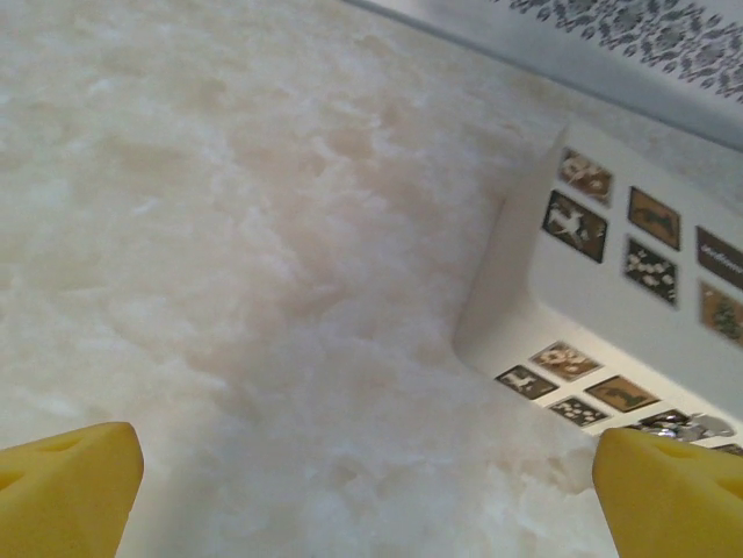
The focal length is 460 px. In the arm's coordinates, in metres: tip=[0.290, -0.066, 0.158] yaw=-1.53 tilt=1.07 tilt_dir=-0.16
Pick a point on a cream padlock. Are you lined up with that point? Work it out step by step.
Cream padlock: at (604, 291)
Spot straight below the gripper: (256, 521)
Offset right in the image ~ 0.152 m
Offset up in the image ~ 0.105 m
Image right, in the arm's axes = (cos(yaw), sin(yaw)) = (cos(-1.53), sin(-1.53)) = (0.041, -0.999)
Image up, in the arm's axes = (-sin(yaw), cos(yaw)) = (0.999, 0.041)
Move = offset right * image right + offset up * image up = 0.152 * (0.041, -0.999) + 0.105 * (0.999, 0.041) = (0.111, -0.148) m
Goal = tip + move = (0.290, -0.066) + (0.111, -0.148) = (0.401, -0.214) m
Length of the move = sqrt(0.111**2 + (-0.148)**2) = 0.185 m
Lined up (within 0.02 m)? 0.185 >= 0.02, so no
